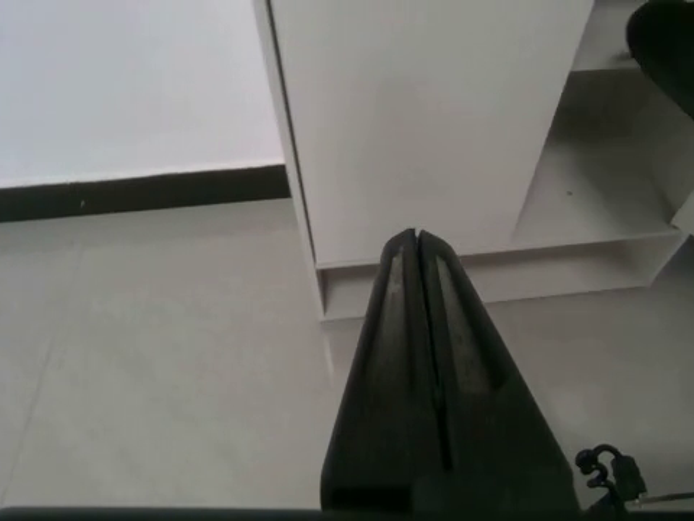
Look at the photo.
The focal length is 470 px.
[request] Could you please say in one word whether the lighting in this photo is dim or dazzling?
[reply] Dim
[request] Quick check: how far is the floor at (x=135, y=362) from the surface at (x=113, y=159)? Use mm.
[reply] 256 mm
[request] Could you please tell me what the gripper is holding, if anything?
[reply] The gripper doesn't appear to be holding anything.
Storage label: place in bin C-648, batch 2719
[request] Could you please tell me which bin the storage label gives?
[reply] The label gives bin C-648.
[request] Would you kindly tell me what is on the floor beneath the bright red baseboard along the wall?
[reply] The baseboard is black, not red.
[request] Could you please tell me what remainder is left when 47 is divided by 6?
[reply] A remainder of 5
